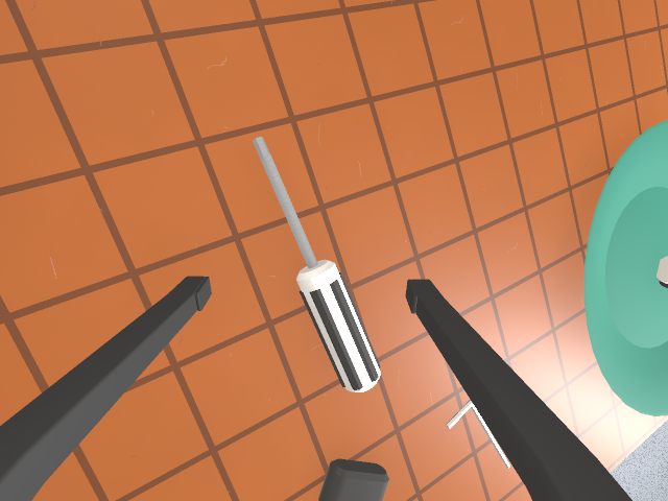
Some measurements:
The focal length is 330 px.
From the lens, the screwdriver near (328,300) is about 17.6 centimeters away.
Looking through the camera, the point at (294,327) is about 19.5 centimeters away.
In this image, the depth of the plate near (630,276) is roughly 30.1 centimeters.
